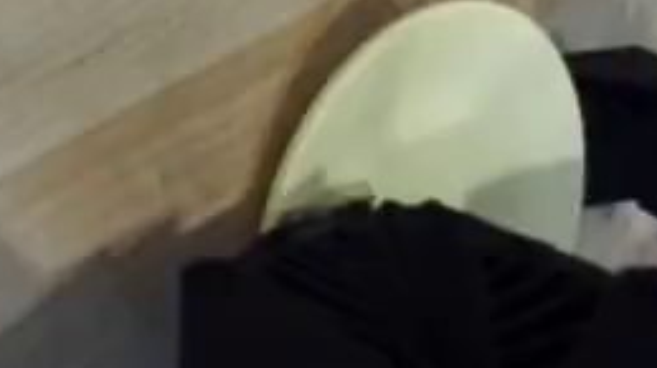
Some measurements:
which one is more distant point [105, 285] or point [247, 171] Point [247, 171]
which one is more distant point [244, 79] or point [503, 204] Point [503, 204]
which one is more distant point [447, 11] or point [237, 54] Point [447, 11]
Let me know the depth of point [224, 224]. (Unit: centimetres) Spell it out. Eighteen centimetres
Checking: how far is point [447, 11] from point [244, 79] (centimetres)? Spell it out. Five centimetres
